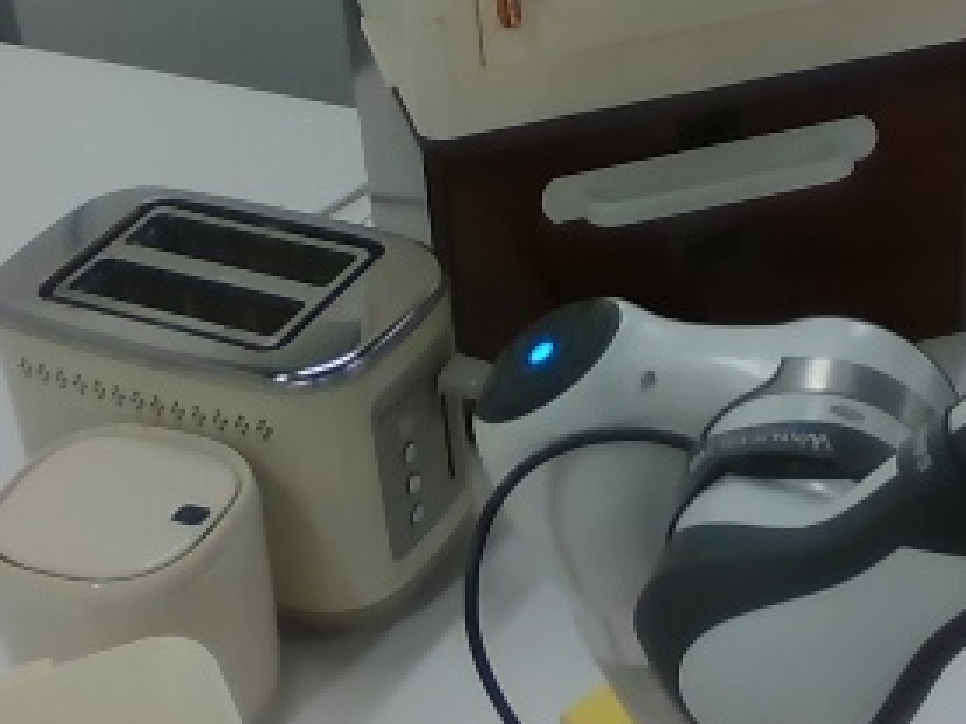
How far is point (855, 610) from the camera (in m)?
0.689
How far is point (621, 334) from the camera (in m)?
0.795
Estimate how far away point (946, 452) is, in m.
0.663
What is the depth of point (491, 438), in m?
0.805
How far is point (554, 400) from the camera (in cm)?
78.4
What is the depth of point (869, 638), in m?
0.692
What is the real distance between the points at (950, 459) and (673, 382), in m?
0.149
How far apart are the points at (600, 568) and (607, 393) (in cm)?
7.4
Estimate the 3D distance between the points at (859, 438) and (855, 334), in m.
0.056
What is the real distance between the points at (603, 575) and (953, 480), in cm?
19.2
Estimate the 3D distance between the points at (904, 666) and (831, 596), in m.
0.036
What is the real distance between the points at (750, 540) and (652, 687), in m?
0.158
